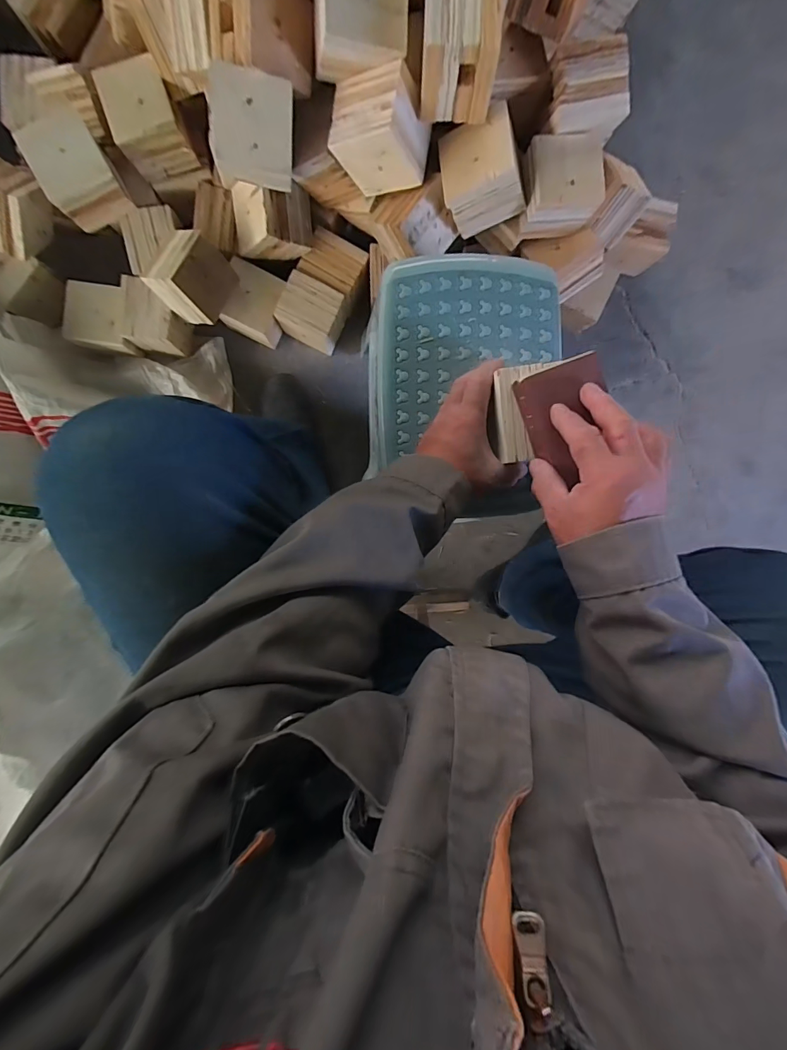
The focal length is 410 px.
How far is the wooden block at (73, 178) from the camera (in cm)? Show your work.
Edges: (41, 117), (106, 227)
Actual size ~ 19.0 cm
Apparent size = sqrt((106 - 41)**2 + (227 - 117)**2) = 128 px
Depth = focal length * actual size / apparent size = 410 * 19.0 / 128 = 60.9 cm
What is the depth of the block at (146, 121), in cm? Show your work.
Edges: (117, 62), (173, 189)
Actual size ~ 20.7 cm
Apparent size = sqrt((173 - 117)**2 + (189 - 62)**2) = 139 px
Depth = focal length * actual size / apparent size = 410 * 20.7 / 139 = 61.1 cm
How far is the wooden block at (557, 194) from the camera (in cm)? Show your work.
Edges: (561, 135), (561, 236)
Actual size ~ 13.9 cm
Apparent size = 236 - 135 = 101 px
Depth = focal length * actual size / apparent size = 410 * 13.9 / 101 = 56.4 cm
